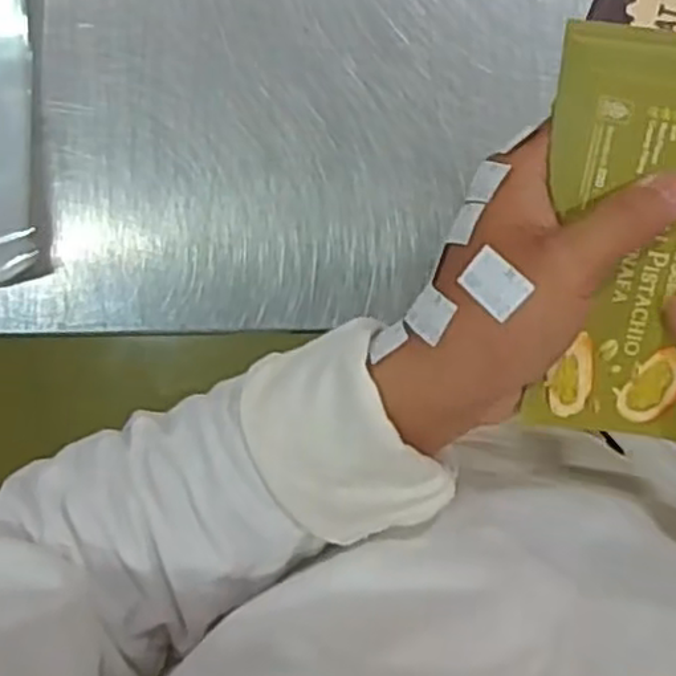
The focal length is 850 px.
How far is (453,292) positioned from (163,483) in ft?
0.449

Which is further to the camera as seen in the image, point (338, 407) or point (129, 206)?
point (129, 206)

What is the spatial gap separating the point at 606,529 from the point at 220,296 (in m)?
0.274

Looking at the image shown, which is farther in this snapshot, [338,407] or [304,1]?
[304,1]

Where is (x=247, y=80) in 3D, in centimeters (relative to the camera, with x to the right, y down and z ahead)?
(-5.8, -16.6, 52.2)

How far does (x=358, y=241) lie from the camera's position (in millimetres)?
519

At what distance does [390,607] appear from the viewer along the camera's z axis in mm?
315

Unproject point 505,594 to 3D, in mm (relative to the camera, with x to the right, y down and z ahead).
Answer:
(60, 89, 324)

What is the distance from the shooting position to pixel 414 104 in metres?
0.507

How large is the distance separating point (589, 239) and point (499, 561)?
13.1cm

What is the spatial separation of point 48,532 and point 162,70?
308mm

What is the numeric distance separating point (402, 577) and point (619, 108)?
18.9 cm

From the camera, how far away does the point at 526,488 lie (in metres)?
0.386

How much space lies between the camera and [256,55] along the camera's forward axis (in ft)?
1.696

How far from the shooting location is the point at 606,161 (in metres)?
0.302

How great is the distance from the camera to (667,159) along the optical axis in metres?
0.305

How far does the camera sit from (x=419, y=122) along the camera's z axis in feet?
1.669

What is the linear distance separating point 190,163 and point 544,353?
12.16 inches

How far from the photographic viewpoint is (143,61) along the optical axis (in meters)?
0.526

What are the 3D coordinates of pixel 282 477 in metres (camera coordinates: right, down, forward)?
(-0.021, 0.050, 0.328)
